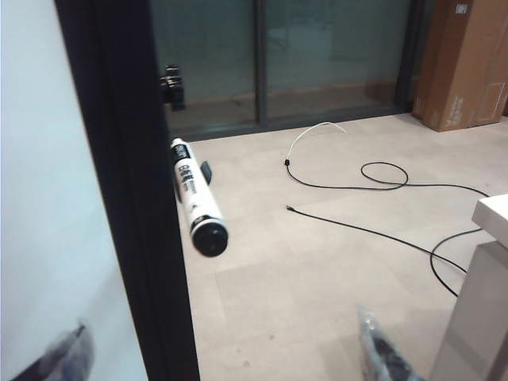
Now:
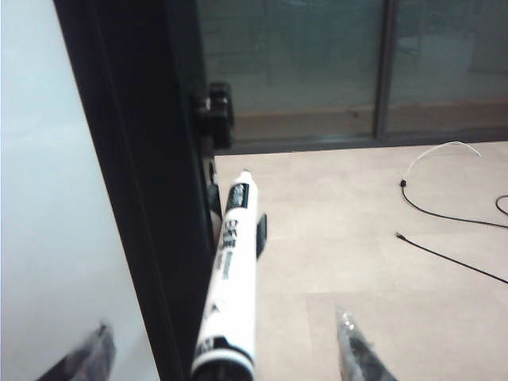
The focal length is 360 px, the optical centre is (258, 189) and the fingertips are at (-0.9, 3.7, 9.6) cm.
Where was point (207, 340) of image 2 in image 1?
[197, 218]
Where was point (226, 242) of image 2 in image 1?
[185, 177]
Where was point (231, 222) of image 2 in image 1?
[183, 166]
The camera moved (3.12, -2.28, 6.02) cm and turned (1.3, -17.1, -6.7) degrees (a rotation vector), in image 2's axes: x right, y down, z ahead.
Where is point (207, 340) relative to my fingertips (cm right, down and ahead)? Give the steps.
Match in image 1: (197, 218)
Lens distortion: small
Without the rotation = (197, 218) rotated by (-1.3, 17.1, 6.7) degrees = (302, 225)
Shift in y = 225 − 340 = -115 px
Pixels from centre = 225 − 189 = 36 px
Depth = (focal length × move down − pixels from centre × move ahead) ÷ shift = (360 × (-2.28) − 36 × 6.02) ÷ (-115) = (-820.8 − 216.72) ÷ (-115) = -1037.52 ÷ (-115) = 9.0 cm
Right of the camera = (x − centre x) × depth ÷ focal length = (207 − 258) × 9.0 ÷ 360 = -1.3 cm
Down from the camera = (y − centre y) × depth ÷ focal length = (340 − 189) × 9.0 ÷ 360 = 3.8 cm
From the fingertips = (right, down, depth) − fingertips = (-1.3, 3.8, 9.0) − (-0.9, 3.7, 9.6) = (-0.4, 0.1, -0.6) cm
Would the fingertips close on that exact spot? yes
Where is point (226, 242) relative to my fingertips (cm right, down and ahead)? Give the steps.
Match in image 1: (185, 177)
Lens distortion: small
Without the rotation = (185, 177) rotated by (-1.3, 17.1, 6.7) degrees = (295, 183)
Shift in x = 295 − 226 = 69 px
Pixels from centre = 295 − 258 = 37 px
Depth = (focal length × move right − pixels from centre × move ahead) ÷ shift = (360 × 3.12 − 37 × 6.02) ÷ 69 = (1123.2 − 222.74) ÷ 69 = 900.46 ÷ 69 = 13.1 cm
Right of the camera = (x − centre x) × depth ÷ focal length = (226 − 258) × 13.1 ÷ 360 = -1.2 cm
Down from the camera = (y − centre y) × depth ÷ focal length = (242 − 189) × 13.1 ÷ 360 = 1.9 cm
From the fingertips = (right, down, depth) − fingertips = (-1.2, 1.9, 13.1) − (-0.9, 3.7, 9.6) = (-0.3, -1.8, 3.5) cm
Would the fingertips close on that exact spot? no
